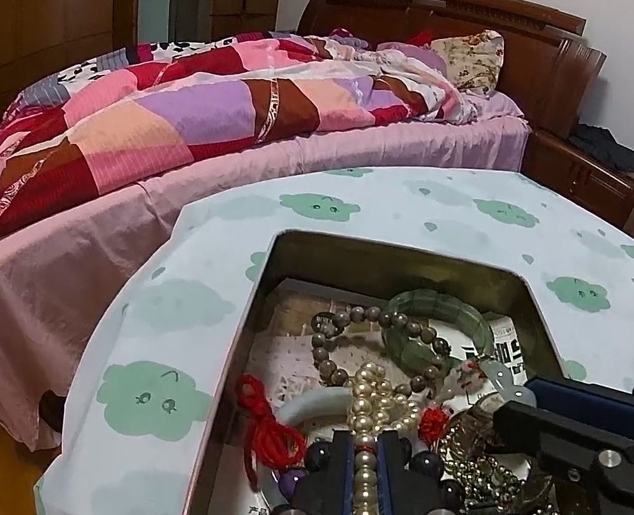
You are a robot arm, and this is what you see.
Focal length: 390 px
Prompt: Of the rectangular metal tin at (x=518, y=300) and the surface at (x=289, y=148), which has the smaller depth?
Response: rectangular metal tin at (x=518, y=300)

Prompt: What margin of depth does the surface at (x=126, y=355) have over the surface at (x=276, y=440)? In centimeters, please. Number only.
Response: 6.2

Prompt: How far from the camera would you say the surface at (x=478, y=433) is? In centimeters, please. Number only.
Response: 15.4

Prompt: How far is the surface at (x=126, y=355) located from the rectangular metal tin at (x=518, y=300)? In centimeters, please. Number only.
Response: 22.3

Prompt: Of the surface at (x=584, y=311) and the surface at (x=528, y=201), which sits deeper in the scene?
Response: surface at (x=528, y=201)

